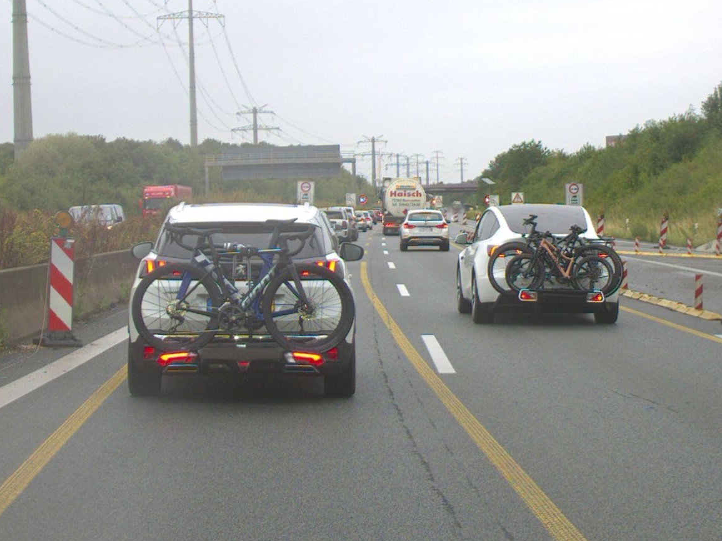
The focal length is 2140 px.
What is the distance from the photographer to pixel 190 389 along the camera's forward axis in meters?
15.5

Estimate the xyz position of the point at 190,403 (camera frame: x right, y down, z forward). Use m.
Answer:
(-1.29, 1.00, 16.16)

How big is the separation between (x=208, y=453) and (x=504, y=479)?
7.15 ft

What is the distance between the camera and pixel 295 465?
12.9 meters

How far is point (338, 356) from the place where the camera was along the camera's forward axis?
621 inches

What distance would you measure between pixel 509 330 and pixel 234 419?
11820 millimetres

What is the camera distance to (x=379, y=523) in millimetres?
10439

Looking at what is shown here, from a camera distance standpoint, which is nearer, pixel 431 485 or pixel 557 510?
pixel 557 510

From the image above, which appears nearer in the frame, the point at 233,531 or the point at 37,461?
the point at 233,531

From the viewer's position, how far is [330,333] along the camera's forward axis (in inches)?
644

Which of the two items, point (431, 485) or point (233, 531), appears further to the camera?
point (431, 485)

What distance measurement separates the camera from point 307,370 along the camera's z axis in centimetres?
1568

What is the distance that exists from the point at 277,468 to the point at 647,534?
9.84 feet

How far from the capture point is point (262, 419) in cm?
1559

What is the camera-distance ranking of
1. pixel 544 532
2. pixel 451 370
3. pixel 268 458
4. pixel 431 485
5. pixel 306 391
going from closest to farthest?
1. pixel 544 532
2. pixel 431 485
3. pixel 268 458
4. pixel 306 391
5. pixel 451 370

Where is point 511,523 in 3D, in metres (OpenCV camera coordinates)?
(0.73, 1.22, 10.47)

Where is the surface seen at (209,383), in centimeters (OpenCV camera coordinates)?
(-110, 82, 1558)

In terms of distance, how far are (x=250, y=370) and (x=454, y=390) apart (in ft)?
9.79

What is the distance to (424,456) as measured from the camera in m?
13.3

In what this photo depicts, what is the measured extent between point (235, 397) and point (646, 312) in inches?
660

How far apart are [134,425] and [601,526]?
5534 millimetres

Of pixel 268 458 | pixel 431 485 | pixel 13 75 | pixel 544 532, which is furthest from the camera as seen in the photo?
pixel 13 75

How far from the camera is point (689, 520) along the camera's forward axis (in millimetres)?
10640
